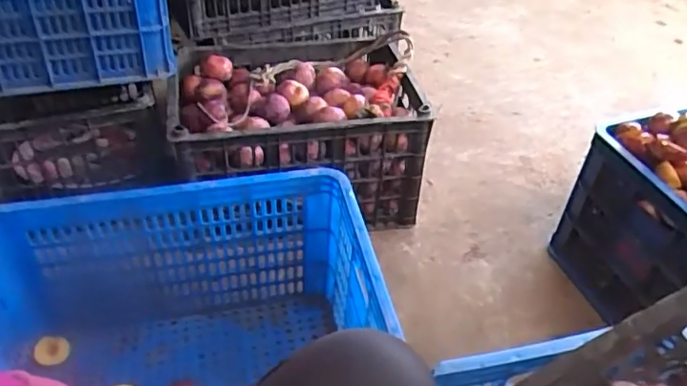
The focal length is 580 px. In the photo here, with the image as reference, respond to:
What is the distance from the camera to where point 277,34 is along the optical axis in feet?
4.186

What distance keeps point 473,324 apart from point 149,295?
1.960ft

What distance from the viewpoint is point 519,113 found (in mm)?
1923

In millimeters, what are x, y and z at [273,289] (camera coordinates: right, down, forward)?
(-127, 176, 1054)

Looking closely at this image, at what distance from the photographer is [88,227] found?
2.714 feet

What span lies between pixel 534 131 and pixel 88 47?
1397mm

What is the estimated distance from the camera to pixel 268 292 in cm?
105.2

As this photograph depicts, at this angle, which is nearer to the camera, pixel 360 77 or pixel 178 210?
pixel 178 210

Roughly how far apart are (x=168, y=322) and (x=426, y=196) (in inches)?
24.57

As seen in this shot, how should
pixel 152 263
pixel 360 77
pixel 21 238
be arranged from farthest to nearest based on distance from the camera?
pixel 360 77 → pixel 152 263 → pixel 21 238

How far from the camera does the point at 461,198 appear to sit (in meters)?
1.379

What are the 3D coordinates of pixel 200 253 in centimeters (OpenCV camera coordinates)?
(-23.4, 9.9, 94.3)

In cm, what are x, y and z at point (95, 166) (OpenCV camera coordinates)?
(-51.7, -5.5, 119.7)

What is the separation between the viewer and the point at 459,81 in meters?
1.887

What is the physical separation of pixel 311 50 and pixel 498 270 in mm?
633

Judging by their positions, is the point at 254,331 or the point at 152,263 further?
the point at 254,331

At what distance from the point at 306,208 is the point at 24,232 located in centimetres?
41.3

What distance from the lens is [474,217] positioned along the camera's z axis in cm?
133.1

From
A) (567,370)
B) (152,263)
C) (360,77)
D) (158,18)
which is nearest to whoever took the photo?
(567,370)

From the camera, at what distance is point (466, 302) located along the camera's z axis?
114.7 centimetres

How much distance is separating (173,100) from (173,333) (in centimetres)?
42.2

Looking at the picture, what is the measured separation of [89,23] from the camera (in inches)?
38.88

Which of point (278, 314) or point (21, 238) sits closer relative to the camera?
point (21, 238)
